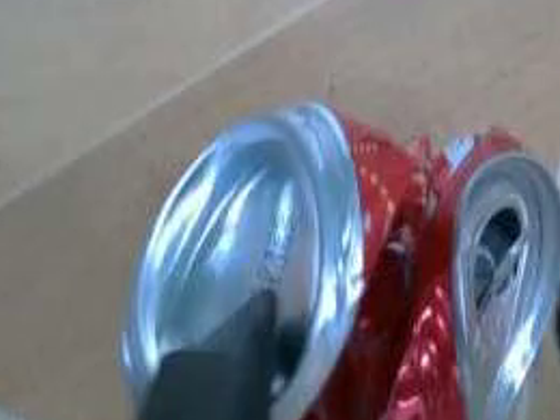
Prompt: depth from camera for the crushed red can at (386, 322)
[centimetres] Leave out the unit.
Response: 14.5

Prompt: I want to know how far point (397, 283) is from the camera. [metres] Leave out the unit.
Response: 0.146

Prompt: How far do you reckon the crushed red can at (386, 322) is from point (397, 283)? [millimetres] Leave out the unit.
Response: 7

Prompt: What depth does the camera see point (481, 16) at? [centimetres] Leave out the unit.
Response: 22.7

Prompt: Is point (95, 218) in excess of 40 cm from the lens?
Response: no

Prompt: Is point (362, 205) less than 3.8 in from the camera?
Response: no

